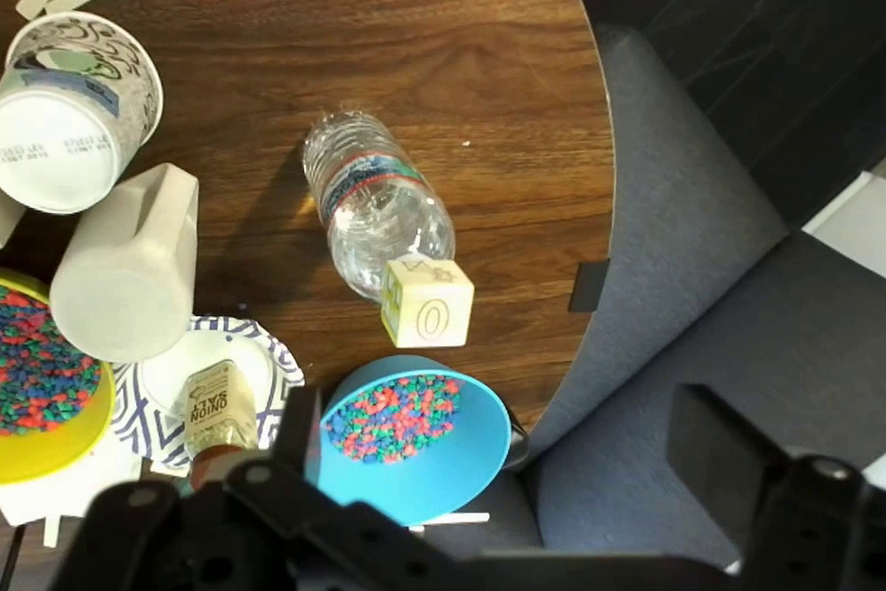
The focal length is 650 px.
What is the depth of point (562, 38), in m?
0.447
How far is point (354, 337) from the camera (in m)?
0.551
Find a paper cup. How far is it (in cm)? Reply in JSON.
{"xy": [72, 118], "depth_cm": 30.4}
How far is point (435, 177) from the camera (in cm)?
48.5
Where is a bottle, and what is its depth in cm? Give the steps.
Position in the image: (384, 219)
Opposite edges: (323, 226), (416, 170)
Apparent size = √((416 − 323)² + (226 − 170)²) = 109 px
True size ≈ 5.6 cm
Depth = focal length × true size ÷ apparent size = 650 × 5.6 ÷ 109 = 33.4 cm
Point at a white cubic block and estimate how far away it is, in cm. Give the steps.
Position in the image: (428, 287)
Opposite edges: (421, 346), (432, 259)
Apparent size = √((432 − 421)² + (346 − 259)²) = 88 px
True size ≈ 3.9 cm
Depth = focal length × true size ÷ apparent size = 650 × 3.9 ÷ 88 = 28.8 cm
